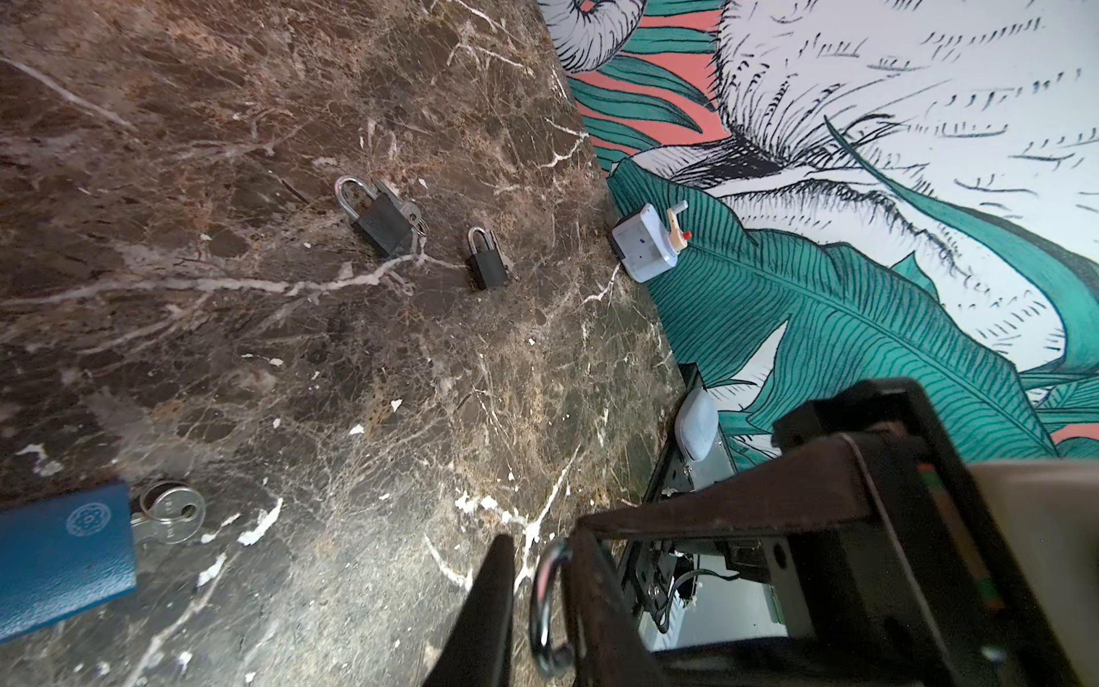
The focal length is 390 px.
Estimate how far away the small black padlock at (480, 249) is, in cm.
33.4
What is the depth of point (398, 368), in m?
0.252
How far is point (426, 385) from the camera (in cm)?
26.4
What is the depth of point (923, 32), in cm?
42.7
